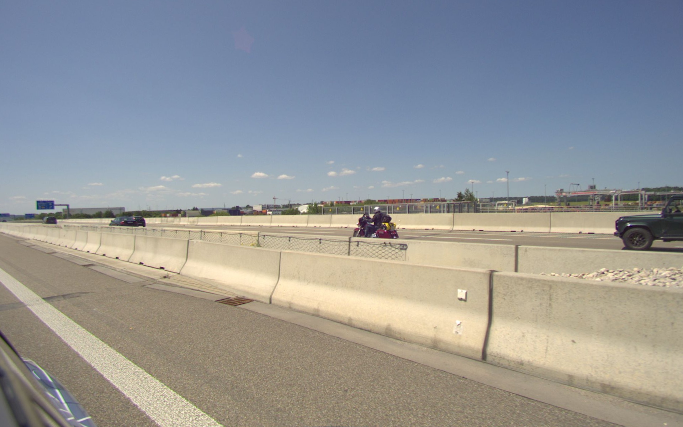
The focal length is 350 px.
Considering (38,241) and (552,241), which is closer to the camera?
(552,241)

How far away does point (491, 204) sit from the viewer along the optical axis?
45498 mm

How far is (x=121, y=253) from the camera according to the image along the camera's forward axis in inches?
447

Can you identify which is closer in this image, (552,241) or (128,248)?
(128,248)

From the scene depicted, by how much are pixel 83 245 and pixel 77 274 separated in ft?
19.9

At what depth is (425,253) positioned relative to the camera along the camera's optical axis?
669 cm

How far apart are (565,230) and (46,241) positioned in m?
29.5

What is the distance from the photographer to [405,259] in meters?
6.84

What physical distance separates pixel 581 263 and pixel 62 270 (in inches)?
499

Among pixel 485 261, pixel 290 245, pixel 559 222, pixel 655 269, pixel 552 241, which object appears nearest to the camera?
pixel 655 269

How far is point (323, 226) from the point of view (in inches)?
1331

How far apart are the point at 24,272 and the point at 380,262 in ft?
33.2

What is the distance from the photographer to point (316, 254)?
8652 mm

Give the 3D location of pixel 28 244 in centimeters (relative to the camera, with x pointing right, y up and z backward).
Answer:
(-1793, -185, -2070)

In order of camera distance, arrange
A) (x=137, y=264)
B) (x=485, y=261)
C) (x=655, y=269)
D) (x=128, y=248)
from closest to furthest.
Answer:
(x=655, y=269) → (x=485, y=261) → (x=137, y=264) → (x=128, y=248)

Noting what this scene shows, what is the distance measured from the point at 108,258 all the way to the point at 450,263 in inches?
437

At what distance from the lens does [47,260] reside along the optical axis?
13.0 m

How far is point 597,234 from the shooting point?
1935 centimetres

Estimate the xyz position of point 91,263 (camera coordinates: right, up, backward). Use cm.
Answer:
(-782, -159, -1132)

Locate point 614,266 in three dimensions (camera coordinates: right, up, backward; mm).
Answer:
(3776, -710, -4813)

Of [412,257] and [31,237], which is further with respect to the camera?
[31,237]

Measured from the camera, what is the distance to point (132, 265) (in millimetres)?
10363

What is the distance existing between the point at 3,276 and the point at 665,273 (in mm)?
13864
